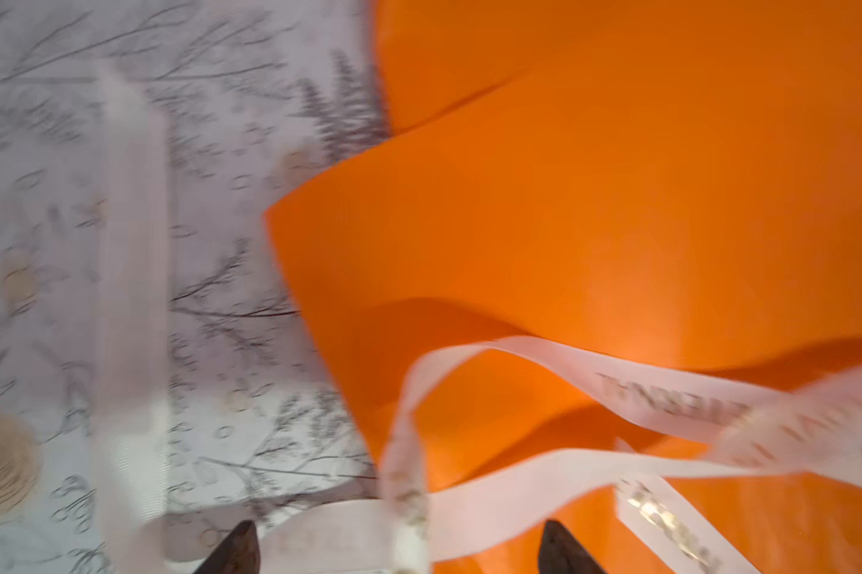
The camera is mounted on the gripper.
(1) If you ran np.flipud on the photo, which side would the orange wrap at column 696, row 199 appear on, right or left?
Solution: right
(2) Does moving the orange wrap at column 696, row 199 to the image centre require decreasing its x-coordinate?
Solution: yes
